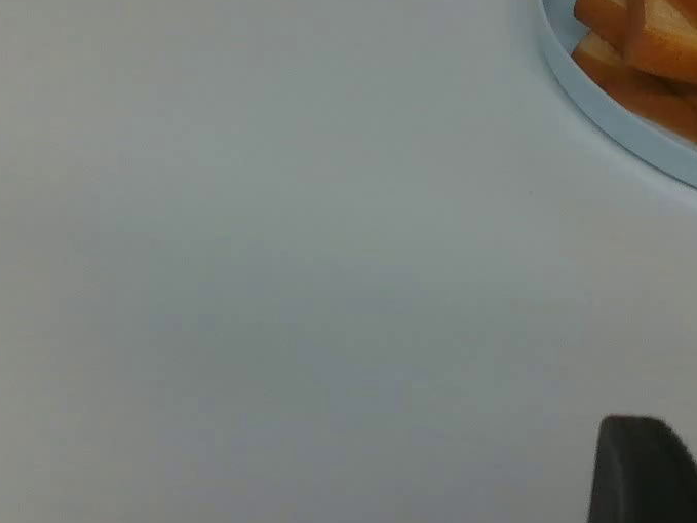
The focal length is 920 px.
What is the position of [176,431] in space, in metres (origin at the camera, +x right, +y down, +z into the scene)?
(-0.043, 0.043, 0.237)

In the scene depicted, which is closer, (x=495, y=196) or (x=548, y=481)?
(x=548, y=481)

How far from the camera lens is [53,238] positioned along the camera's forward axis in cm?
27.0

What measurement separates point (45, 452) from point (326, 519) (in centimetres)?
6.9

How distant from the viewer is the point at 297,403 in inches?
9.86

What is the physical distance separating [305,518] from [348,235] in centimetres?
10.0

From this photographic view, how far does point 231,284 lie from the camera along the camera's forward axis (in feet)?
0.897

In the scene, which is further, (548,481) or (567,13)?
(567,13)

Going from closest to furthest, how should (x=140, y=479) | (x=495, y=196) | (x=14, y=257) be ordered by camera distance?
(x=140, y=479) < (x=14, y=257) < (x=495, y=196)

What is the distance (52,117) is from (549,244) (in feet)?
0.558

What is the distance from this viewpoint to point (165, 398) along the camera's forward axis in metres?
0.243

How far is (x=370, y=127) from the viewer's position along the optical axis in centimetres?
33.7

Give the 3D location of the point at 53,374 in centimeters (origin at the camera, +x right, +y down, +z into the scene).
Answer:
(-7.5, 2.9, 24.1)

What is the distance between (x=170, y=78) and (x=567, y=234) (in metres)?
0.150

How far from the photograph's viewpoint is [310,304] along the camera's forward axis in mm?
275

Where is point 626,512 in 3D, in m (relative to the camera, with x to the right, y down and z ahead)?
(0.029, 0.026, 0.095)

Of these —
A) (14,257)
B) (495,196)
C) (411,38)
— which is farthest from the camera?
(411,38)

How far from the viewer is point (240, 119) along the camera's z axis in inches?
12.78

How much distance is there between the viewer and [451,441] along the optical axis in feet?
0.830

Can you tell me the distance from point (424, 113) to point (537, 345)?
11.0 cm

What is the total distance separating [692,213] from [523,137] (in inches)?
2.74

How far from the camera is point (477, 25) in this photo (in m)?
0.403

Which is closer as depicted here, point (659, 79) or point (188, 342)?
point (188, 342)
